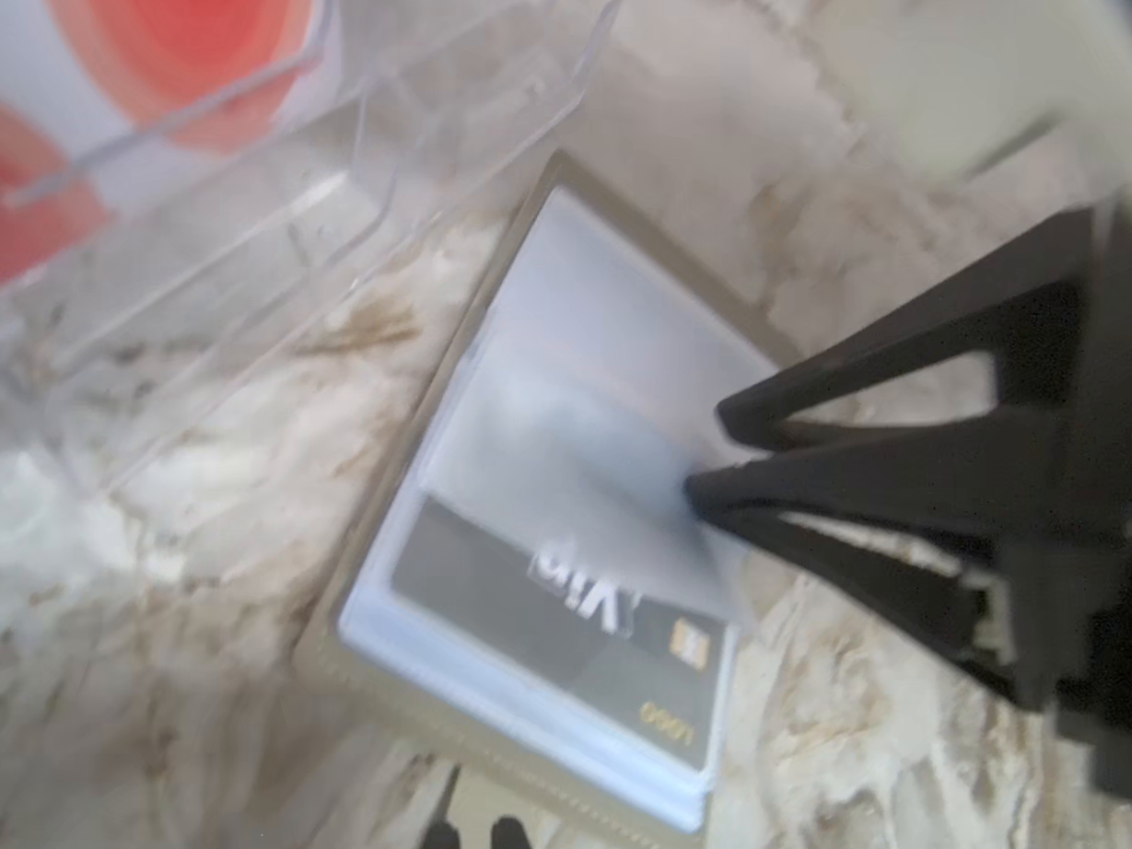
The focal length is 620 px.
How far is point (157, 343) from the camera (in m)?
0.12
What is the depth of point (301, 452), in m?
0.13
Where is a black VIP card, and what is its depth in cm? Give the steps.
Position in the image: (557, 617)
Edges: (544, 677), (590, 571)
Apparent size = sqrt((590 - 544)^2 + (677 - 571)^2) = 116 px
Real size ≈ 2.7 cm
Distance from the camera = focal length * real size / apparent size = 620 * 2.7 / 116 = 14.4 cm
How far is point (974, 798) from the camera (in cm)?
19.3
